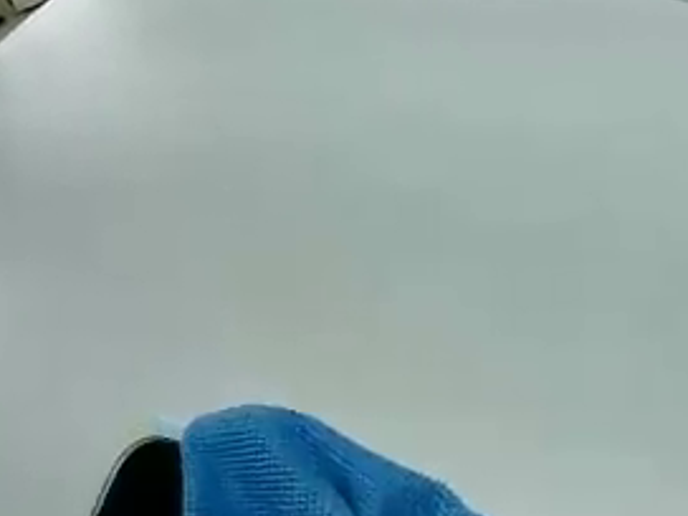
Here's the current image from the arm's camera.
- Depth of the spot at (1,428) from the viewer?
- approx. 7.2 inches
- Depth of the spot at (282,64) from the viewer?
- approx. 11.9 inches
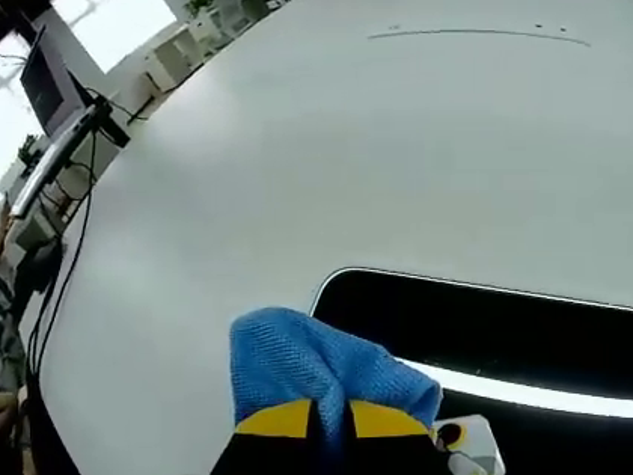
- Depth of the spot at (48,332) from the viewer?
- approx. 11.6 inches
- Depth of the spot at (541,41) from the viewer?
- approx. 10.1 inches
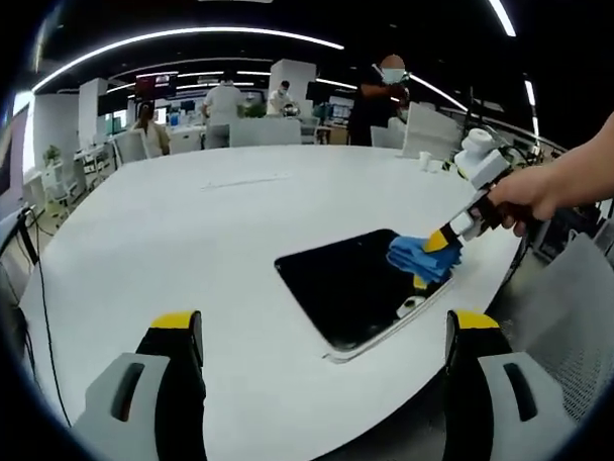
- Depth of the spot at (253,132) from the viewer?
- approx. 46.4 inches
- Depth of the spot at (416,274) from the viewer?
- approx. 11.1 inches
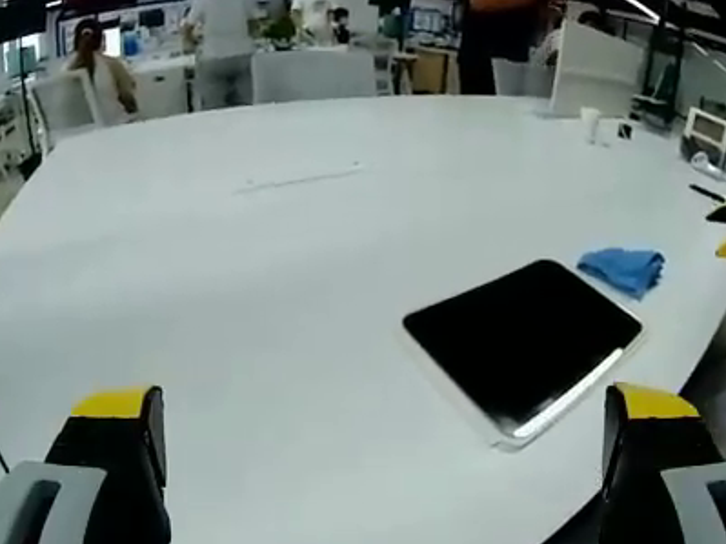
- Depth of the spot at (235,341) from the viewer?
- approx. 13.8 inches
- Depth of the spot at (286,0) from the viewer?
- approx. 173.1 inches
